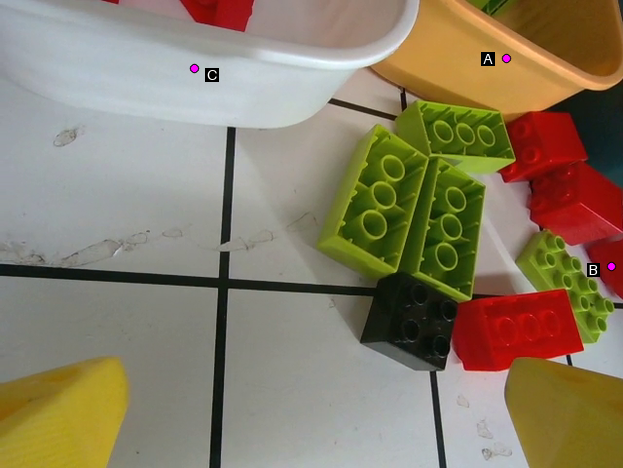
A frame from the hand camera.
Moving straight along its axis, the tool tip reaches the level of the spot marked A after 13.1 centimeters.
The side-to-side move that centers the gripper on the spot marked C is 3.7 centimeters to the left.
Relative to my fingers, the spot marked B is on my right.
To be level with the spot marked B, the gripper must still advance 14.3 centimeters.
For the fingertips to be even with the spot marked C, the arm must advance 6.0 centimeters.
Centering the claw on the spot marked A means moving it 9.1 centimeters to the right and 6.7 centimeters up.
